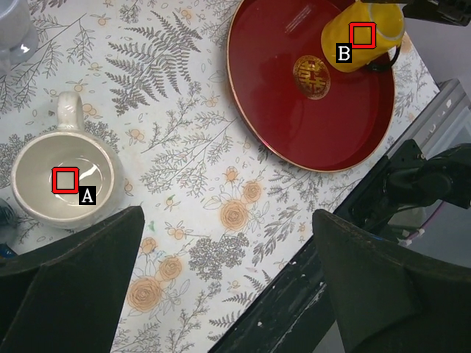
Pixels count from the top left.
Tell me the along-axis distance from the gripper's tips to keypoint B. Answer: 13.0 inches
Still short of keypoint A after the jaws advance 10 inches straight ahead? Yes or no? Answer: no
